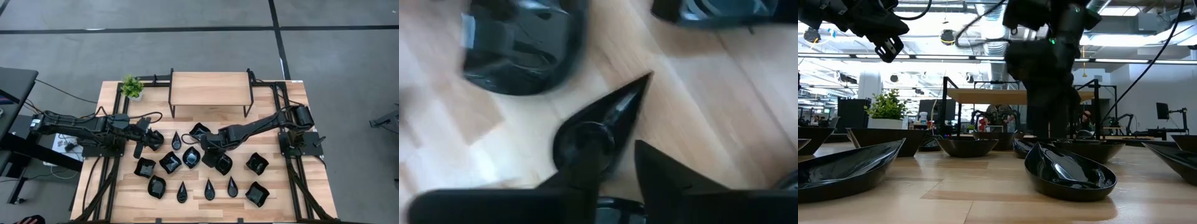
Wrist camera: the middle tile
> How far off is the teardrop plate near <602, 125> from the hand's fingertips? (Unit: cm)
3.5
